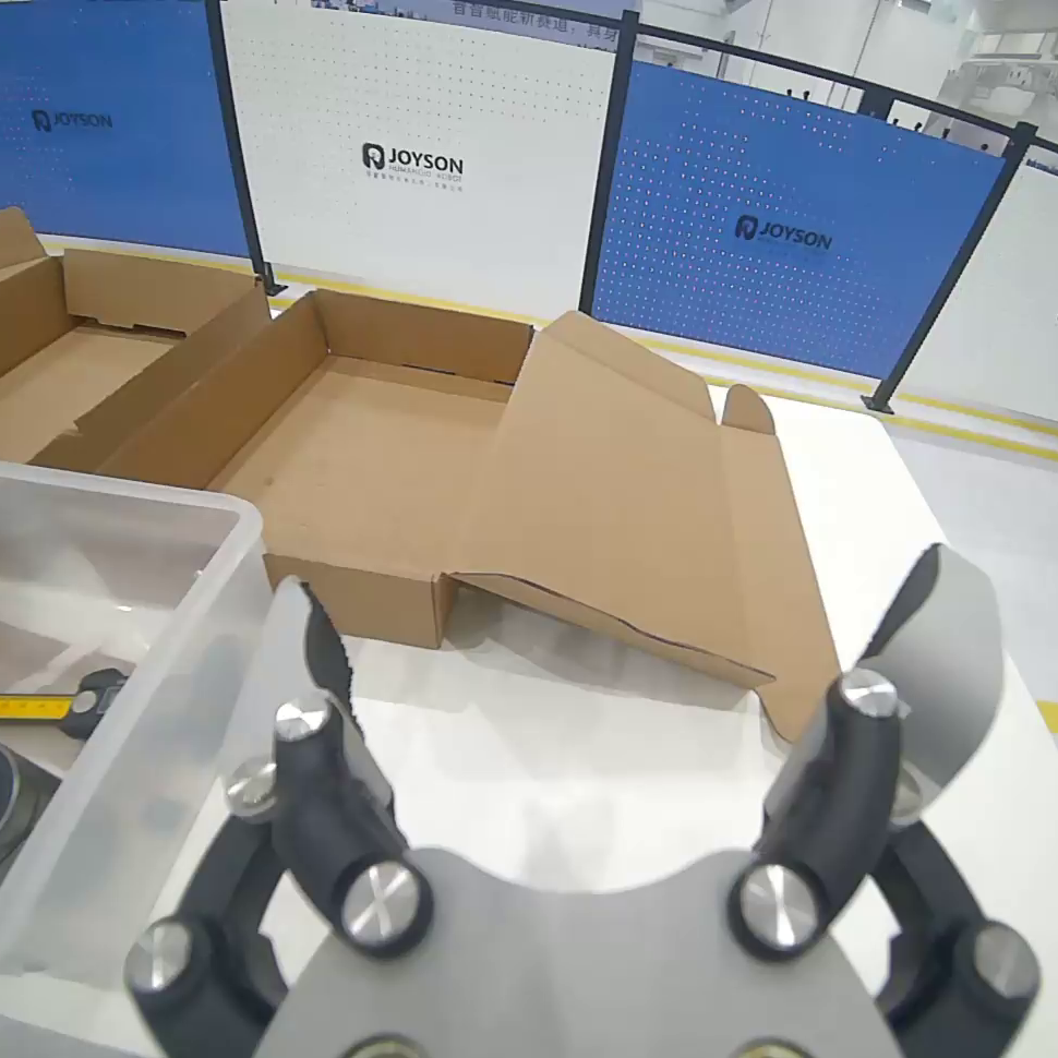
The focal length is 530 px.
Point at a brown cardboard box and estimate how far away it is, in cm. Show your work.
Pixel: (594, 493)
Edges: (170, 403), (808, 555)
Size in pixels = sqrt((808 - 170)**2 + (555 - 403)**2) = 656 px
Actual size ~ 48.1 cm
Distance from the camera = focal length * actual size / size in pixels = 530 * 48.1 / 656 = 38.9 cm
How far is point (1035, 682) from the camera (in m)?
1.390
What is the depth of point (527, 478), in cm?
34.1
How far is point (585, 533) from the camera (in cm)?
32.5
